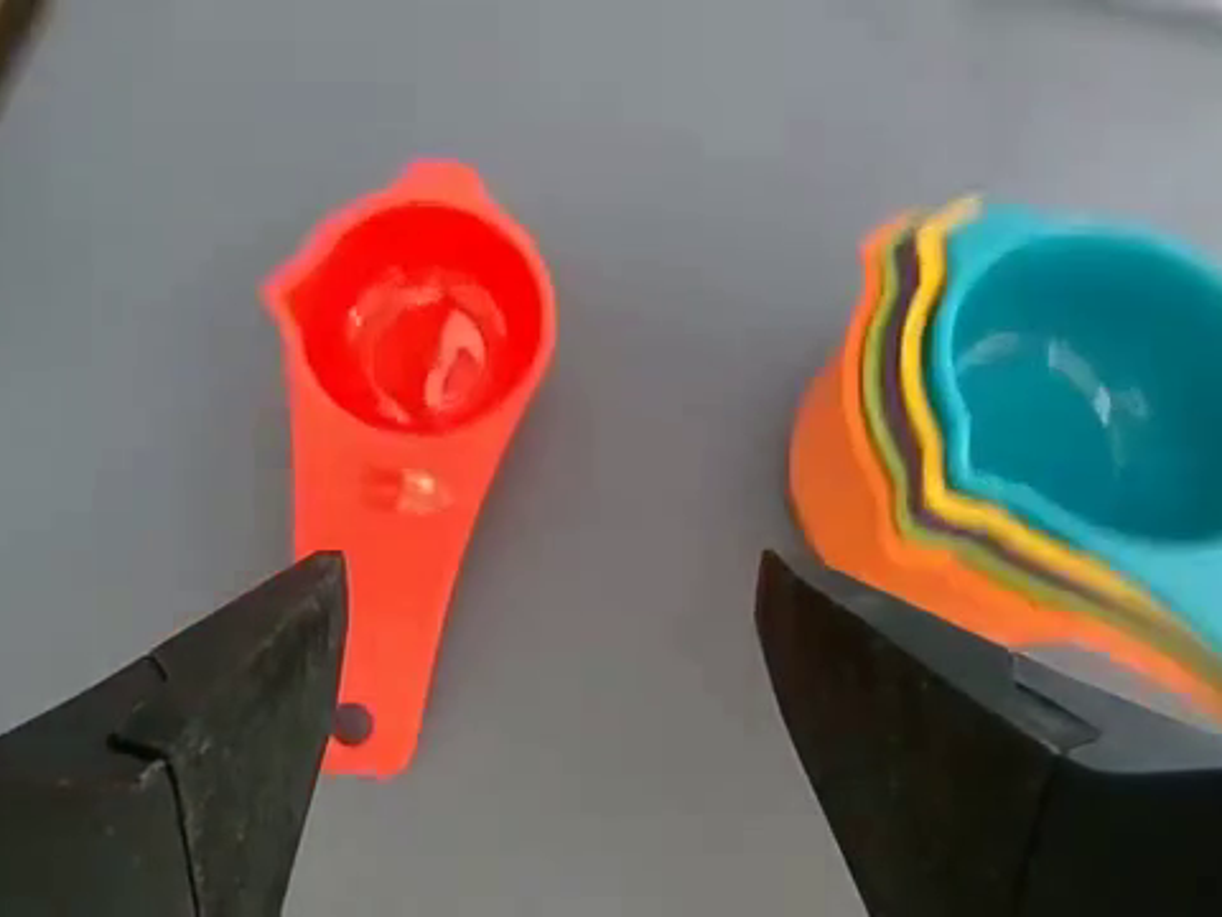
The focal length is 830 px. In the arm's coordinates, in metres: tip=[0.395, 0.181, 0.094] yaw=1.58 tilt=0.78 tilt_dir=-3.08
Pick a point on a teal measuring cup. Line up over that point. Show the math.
Teal measuring cup: pixel (1118, 380)
Where the gripper would land: (564, 702)
Offset right in the picture: about 0.111 m
Offset up in the picture: about 0.054 m
Picture right, in the arm's axes = (cos(yaw), sin(yaw)) = (cos(1.58), sin(1.58)) = (-0.009, 1.000)
Picture up, in the arm's axes = (-sin(yaw), cos(yaw)) = (-1.000, -0.009)
Move = offset right * picture right + offset up * picture up = 0.111 * (-0.009, 1.000) + 0.054 * (-1.000, -0.009) = (-0.055, 0.111) m
New position = tip + move = (0.395, 0.181) + (-0.055, 0.111) = (0.340, 0.292) m
Distance to move = sqrt((-0.055)^2 + 0.111^2) = 0.124 m
Lined up before the move (within 0.02 m)? 0.124 >= 0.02, so no
